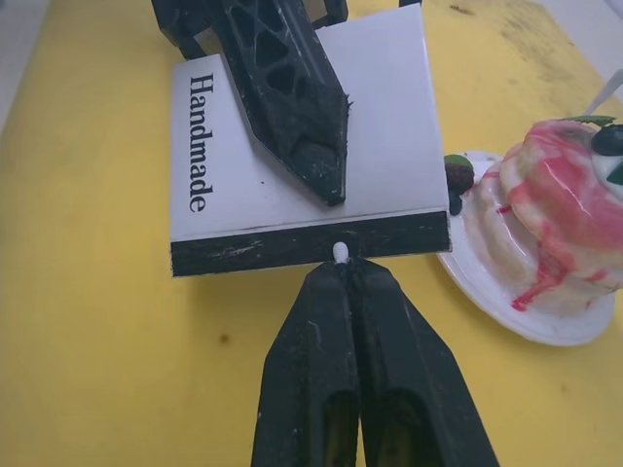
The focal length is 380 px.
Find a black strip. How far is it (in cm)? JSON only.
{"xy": [412, 233], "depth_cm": 10.3}
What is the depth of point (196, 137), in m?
0.120
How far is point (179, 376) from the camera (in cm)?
13.4
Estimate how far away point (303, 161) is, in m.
0.105
